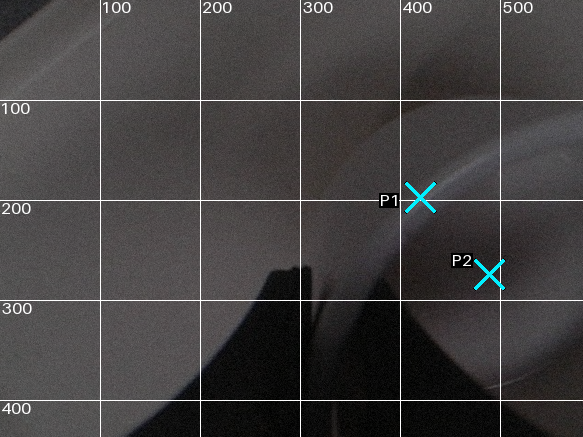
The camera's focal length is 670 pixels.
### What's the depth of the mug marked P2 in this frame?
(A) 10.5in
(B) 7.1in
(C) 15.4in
B

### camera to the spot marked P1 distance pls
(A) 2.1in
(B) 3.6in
B

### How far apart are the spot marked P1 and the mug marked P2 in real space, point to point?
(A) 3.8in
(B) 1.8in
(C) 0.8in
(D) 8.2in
A

